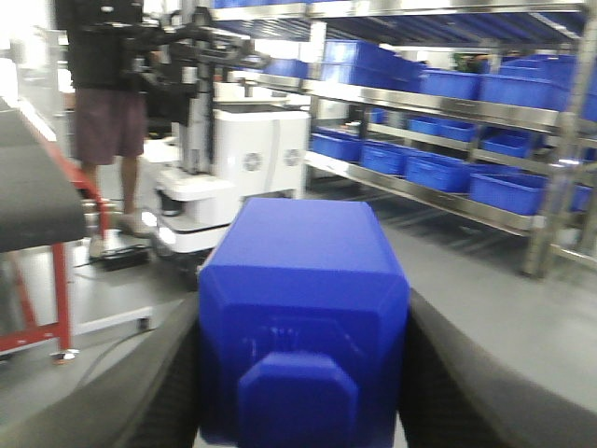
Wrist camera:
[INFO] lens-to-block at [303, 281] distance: 0.09 metres.
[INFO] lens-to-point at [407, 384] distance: 0.10 metres.
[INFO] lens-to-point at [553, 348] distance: 1.94 metres.
